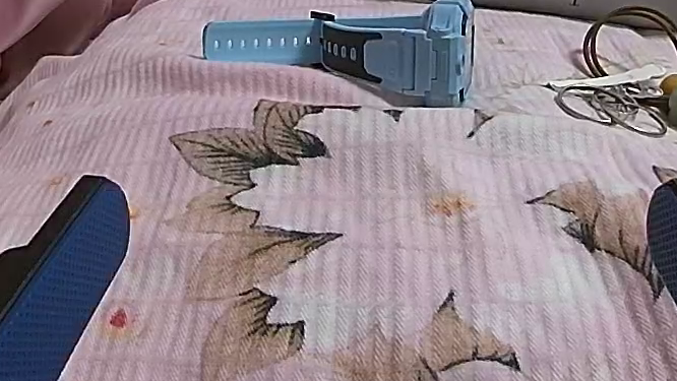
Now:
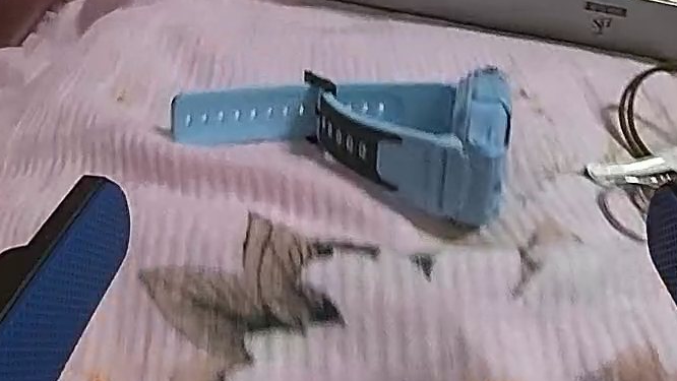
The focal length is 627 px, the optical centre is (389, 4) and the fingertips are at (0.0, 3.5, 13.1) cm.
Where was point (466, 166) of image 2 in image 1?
[431, 50]
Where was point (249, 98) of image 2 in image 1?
[266, 29]
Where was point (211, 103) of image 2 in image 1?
[235, 31]
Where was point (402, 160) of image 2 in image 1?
[382, 53]
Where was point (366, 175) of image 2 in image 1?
[357, 75]
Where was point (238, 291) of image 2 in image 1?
[248, 139]
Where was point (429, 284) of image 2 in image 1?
[397, 127]
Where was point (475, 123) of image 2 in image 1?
[436, 17]
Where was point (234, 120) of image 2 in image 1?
[253, 47]
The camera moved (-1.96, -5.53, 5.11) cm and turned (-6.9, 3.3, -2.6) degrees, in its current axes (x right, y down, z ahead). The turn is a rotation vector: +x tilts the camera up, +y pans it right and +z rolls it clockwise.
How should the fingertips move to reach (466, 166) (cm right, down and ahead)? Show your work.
Match in image 1: (431, 50)
Lens distortion: small
With the camera's turn undone = (431, 50) rotated by (6.9, -3.3, 2.6) degrees = (394, -25)
Disparity in y = -25 - 166 = -191 px
Pixels from centre = -25 - 4 = -29 px
Depth = (focal length * move down - pixels from centre * move ahead) / disparity = (627 * (-5.53) - (-29) * 5.11) / (-191) = (-3467.31 - (-148.19)) / (-191) = -3319.12 / (-191) = 17.4 cm
Right of the camera = (x - centre x) * depth / focal length = (466 - 389) * 17.4 / 627 = 2.1 cm
Down from the camera = (y - centre y) * depth / focal length = (166 - 4) * 17.4 / 627 = 4.5 cm
Offset = (right, down, depth) - fingertips = (2.1, 4.5, 17.4) - (0.0, 3.5, 13.1) = (2.1, 1.0, 4.3) cm
Between the fingers? no
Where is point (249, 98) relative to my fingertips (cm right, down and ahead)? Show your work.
Match in image 1: (266, 29)
Lens distortion: small
With the camera's turn undone = (266, 29) rotated by (6.9, -3.3, 2.6) degrees = (228, -53)
Disparity in y = -53 - 98 = -151 px
Pixels from centre = -53 - 4 = -57 px
Depth = (focal length * move down - pixels from centre * move ahead) / disparity = (627 * (-5.53) - (-57) * 5.11) / (-151) = (-3467.31 - (-291.27)) / (-151) = -3176.04 / (-151) = 21.0 cm
Right of the camera = (x - centre x) * depth / focal length = (249 - 389) * 21.0 / 627 = -4.7 cm
Down from the camera = (y - centre y) * depth / focal length = (98 - 4) * 21.0 / 627 = 3.1 cm
Offset = (right, down, depth) - fingertips = (-4.7, 3.1, 21.0) - (0.0, 3.5, 13.1) = (-4.7, -0.4, 7.9) cm
Between the fingers? no
